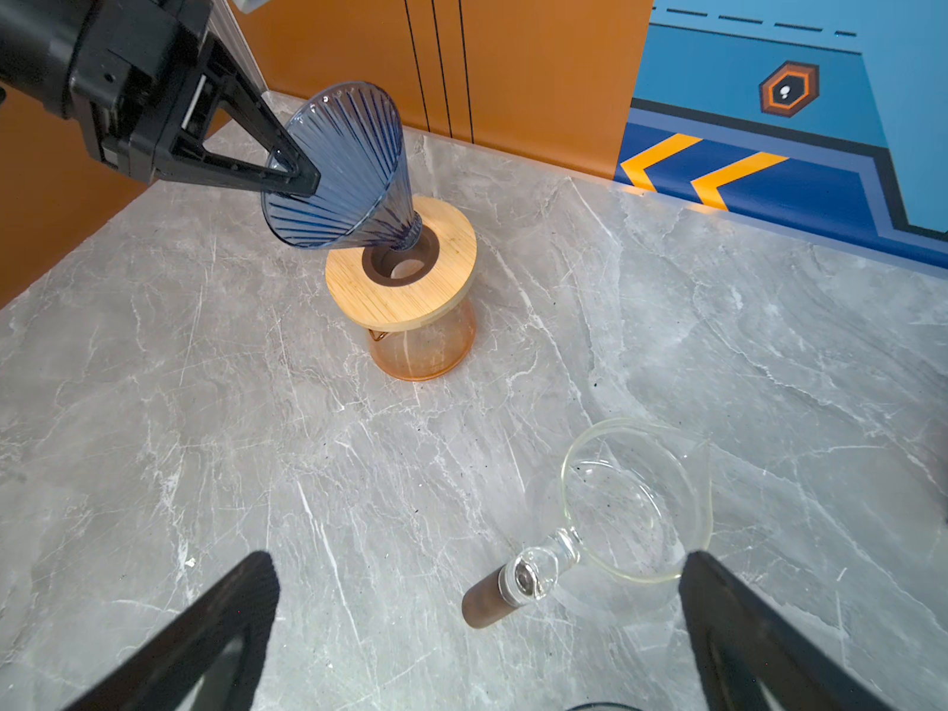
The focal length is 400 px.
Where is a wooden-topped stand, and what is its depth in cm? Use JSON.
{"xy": [400, 292], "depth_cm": 29.4}
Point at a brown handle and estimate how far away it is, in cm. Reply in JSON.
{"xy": [483, 603], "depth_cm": 22.3}
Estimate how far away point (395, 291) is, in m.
0.29
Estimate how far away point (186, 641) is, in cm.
6.6
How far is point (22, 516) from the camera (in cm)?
33.6
